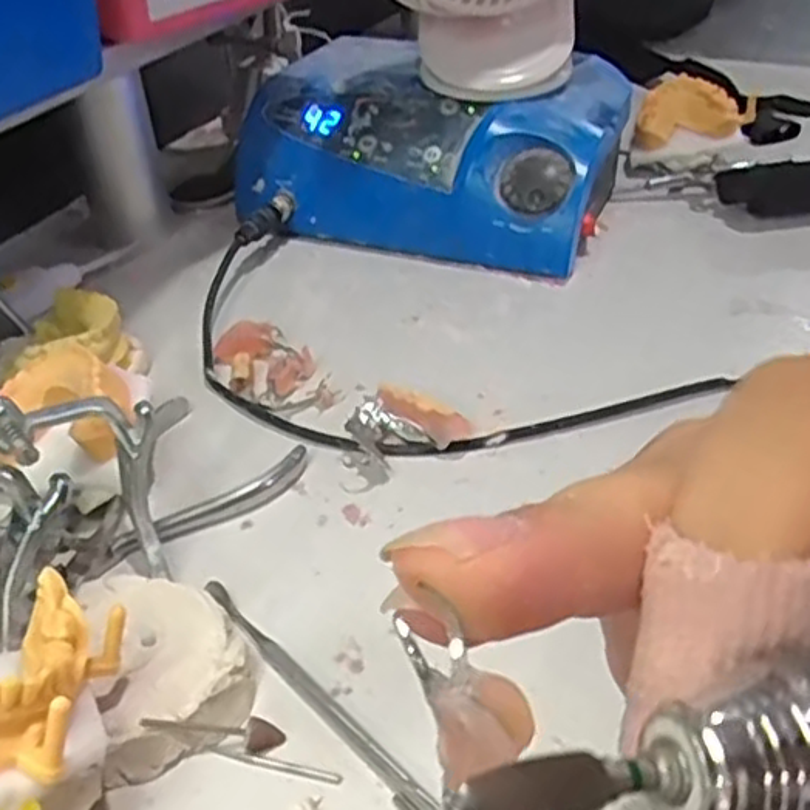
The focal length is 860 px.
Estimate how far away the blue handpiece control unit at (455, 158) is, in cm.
56.4
